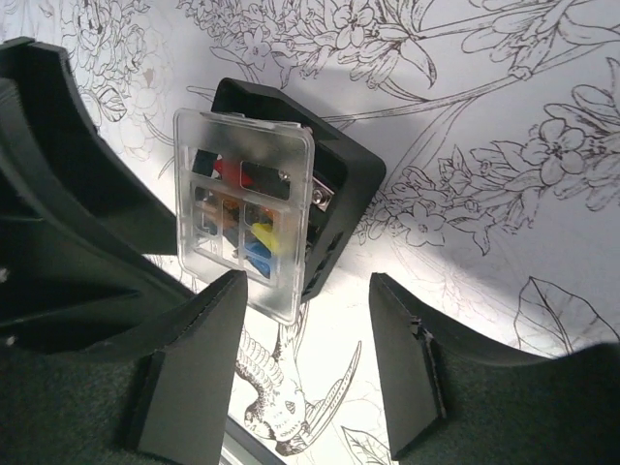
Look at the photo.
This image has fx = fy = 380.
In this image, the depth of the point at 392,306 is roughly 107 mm.
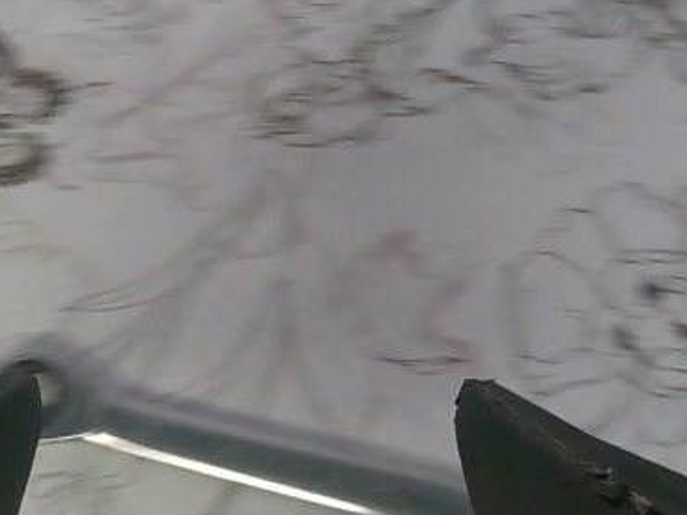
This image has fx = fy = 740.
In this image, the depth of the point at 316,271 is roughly 259 mm.
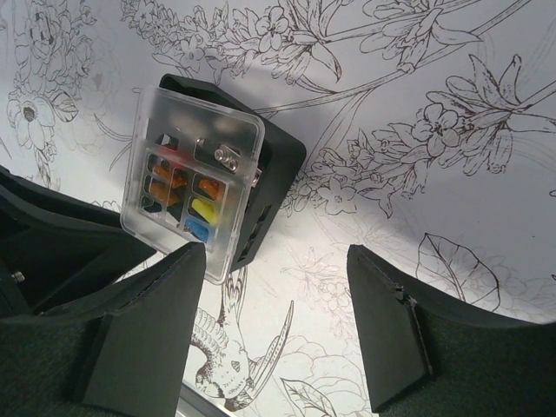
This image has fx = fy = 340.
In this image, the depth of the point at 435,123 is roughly 148 mm.
